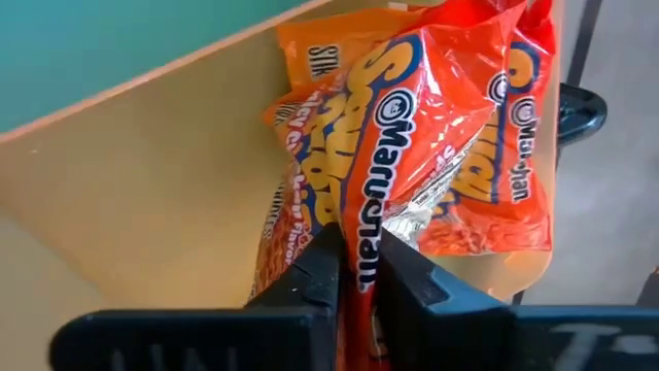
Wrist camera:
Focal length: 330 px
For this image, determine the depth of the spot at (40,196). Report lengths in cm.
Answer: 15.6 cm
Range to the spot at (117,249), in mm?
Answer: 179 mm
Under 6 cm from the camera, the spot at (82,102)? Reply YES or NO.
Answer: NO
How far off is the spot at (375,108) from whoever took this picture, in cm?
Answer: 9.2 cm
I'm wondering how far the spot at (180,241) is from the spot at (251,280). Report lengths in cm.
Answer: 5.2 cm
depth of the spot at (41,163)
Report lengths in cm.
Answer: 15.0 cm
